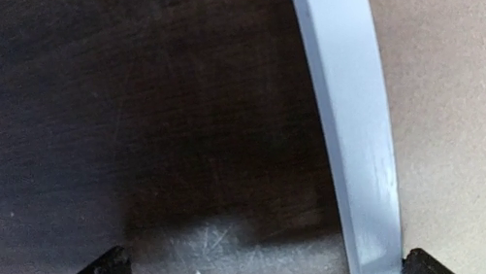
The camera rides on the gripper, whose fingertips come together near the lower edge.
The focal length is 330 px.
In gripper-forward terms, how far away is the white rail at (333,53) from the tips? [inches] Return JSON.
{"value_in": 0.9}
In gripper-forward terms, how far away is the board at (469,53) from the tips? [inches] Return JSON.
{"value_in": 1.1}
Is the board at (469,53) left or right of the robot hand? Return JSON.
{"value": "right"}
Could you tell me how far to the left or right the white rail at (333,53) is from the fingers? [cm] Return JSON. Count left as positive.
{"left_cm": -1.8}
